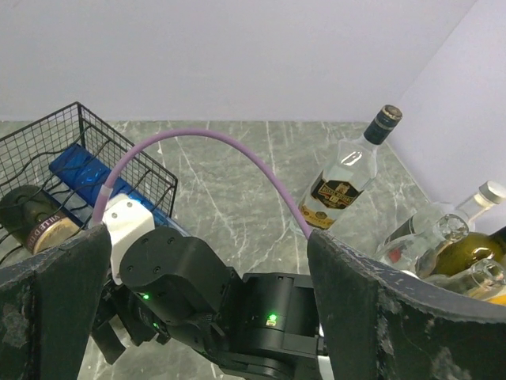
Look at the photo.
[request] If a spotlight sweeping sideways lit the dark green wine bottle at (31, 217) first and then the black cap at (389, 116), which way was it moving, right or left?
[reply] Right
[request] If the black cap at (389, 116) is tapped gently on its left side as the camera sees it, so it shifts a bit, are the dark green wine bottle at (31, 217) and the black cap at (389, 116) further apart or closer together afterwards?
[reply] Further apart
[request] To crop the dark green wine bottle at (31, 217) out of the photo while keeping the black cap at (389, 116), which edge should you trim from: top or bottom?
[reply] Bottom
